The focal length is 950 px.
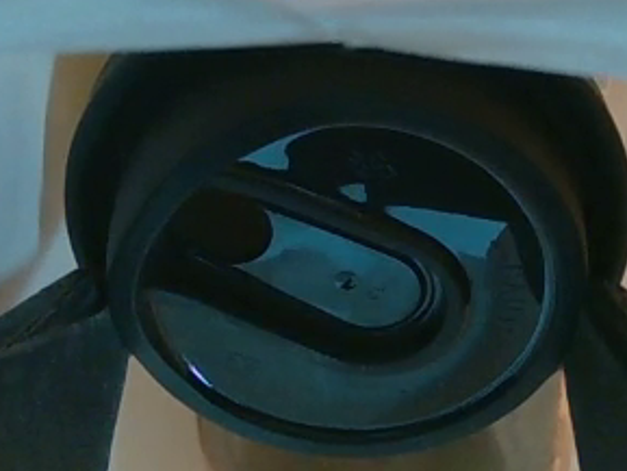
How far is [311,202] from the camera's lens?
0.12 metres

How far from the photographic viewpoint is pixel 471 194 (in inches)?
4.62

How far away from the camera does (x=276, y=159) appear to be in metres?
0.12

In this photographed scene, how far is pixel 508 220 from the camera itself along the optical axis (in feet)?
0.39

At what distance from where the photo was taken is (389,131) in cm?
11.3

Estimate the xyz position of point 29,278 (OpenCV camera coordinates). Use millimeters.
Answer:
(-74, 11, 252)

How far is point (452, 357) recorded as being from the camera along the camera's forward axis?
0.434 feet

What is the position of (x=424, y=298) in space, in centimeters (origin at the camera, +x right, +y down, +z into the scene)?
(1.5, 0.8, 12.8)

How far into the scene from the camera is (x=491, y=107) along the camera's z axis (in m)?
0.11

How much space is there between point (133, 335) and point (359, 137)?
0.04 m

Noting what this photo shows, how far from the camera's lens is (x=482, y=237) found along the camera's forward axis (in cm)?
12.1

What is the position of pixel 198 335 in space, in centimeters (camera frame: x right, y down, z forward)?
(-1.6, 1.4, 13.3)

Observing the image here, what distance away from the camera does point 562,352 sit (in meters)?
0.13
